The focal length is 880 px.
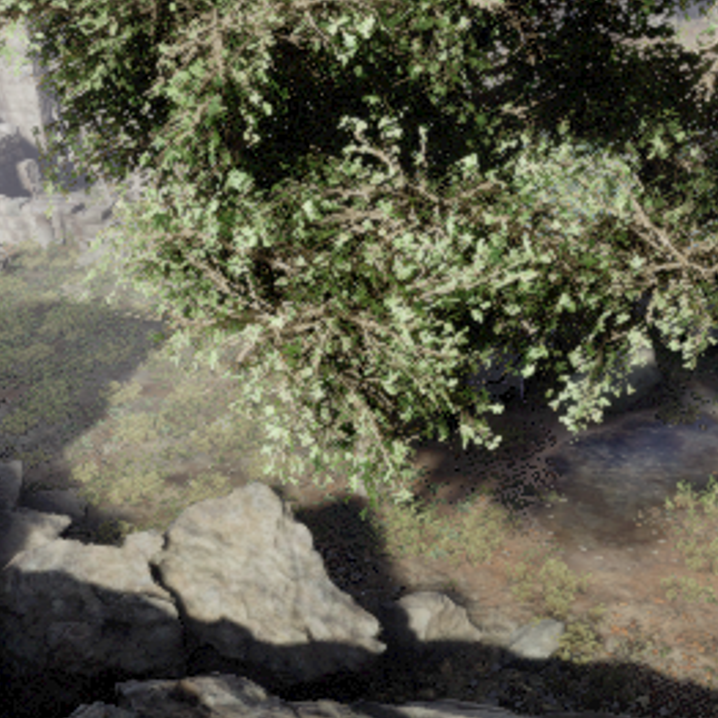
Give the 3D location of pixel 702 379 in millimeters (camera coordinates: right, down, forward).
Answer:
(6820, 575, 18824)

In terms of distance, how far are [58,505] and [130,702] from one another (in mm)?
9079

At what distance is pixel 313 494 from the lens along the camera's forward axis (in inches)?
618

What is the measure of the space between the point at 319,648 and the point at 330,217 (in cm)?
519

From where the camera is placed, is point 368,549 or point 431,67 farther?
point 368,549

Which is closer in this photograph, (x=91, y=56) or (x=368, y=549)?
(x=91, y=56)

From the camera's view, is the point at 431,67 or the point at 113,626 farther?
the point at 113,626

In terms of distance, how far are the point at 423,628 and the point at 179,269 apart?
687 cm

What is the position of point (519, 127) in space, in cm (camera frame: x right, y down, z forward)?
(180, -263, 1111)

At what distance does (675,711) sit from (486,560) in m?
3.59

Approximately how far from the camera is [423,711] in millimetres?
7423

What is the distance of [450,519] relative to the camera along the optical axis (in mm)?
14746

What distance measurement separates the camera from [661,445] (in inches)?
653

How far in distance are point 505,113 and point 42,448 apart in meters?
11.9

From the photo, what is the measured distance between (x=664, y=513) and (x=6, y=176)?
31.3 meters

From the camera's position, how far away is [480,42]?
10006mm

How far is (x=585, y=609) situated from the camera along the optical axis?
12.6 metres

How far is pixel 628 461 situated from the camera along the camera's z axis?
16151 mm

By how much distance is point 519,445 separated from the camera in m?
16.7

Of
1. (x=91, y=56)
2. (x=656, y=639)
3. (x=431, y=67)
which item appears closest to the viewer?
(x=91, y=56)

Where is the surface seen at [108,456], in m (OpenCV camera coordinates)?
(-5.20, 2.04, 17.43)

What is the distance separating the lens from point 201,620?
408 inches

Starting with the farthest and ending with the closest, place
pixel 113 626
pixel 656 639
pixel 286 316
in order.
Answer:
pixel 656 639, pixel 113 626, pixel 286 316
